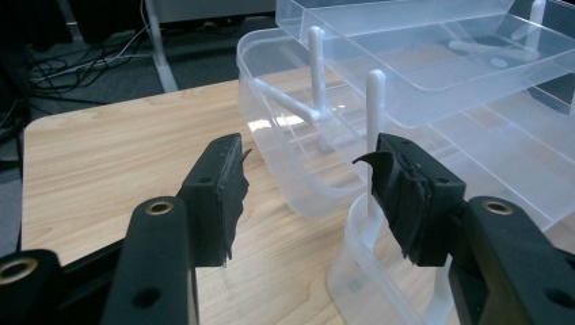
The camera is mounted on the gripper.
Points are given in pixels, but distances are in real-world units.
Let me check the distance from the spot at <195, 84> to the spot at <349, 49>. It comes to 1548 mm.
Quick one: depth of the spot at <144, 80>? That's 1548 mm.
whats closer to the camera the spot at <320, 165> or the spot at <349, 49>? It looks like the spot at <349, 49> is nearer.
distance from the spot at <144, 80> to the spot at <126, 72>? The distance is about 135 mm.
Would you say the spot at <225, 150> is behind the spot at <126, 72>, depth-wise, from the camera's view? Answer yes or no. no
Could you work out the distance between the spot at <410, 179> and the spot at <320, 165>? About 296 mm apart.
